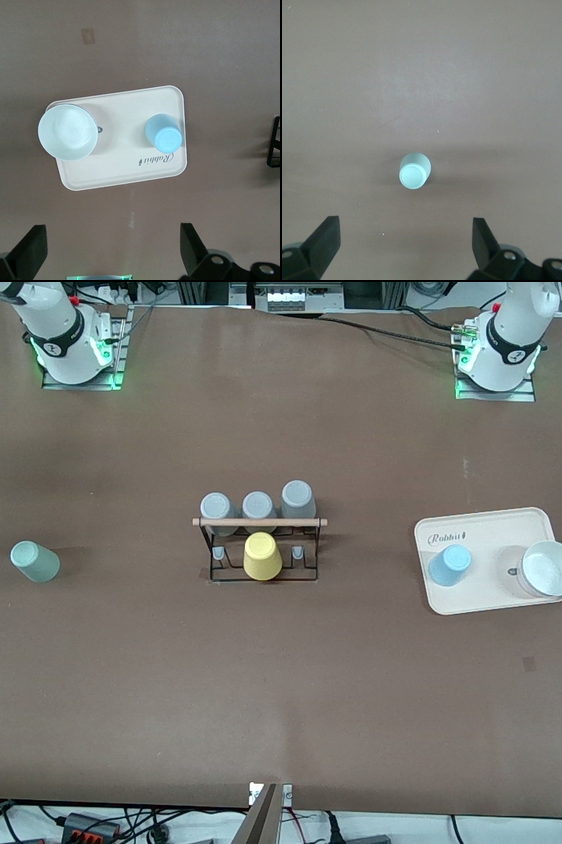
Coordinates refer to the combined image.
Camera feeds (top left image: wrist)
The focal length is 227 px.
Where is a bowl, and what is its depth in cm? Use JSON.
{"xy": [67, 132], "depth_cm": 50.2}
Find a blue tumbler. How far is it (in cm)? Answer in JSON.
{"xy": [164, 133], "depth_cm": 44.4}
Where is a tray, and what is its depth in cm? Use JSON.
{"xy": [115, 175], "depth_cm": 56.0}
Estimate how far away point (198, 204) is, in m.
0.603
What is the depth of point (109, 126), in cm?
52.0
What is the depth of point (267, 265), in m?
0.097
